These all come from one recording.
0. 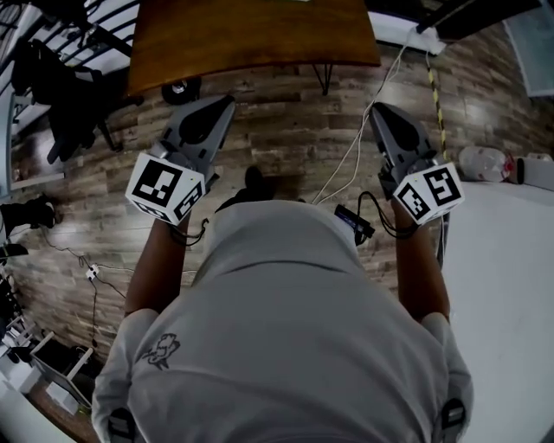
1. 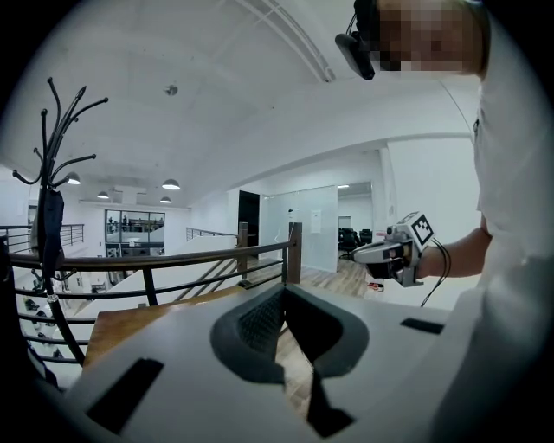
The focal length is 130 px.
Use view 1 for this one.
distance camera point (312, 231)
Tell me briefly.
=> The z-distance from the camera to point (312, 231) is 3.72 meters.
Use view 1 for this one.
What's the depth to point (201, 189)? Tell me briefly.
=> The depth at point (201, 189) is 4.30 meters.
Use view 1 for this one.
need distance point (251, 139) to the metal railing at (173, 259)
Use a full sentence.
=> A straight line from point (251, 139) to the metal railing at (173, 259) would be 2.68 meters long.
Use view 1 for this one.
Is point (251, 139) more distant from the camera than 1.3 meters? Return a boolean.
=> true
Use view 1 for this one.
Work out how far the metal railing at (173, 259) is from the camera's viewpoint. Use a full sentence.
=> The metal railing at (173, 259) lies at roughly 0.71 meters from the camera.
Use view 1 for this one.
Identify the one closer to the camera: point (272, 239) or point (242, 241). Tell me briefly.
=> Depth-wise, of point (272, 239) and point (242, 241), the nearer is point (242, 241).
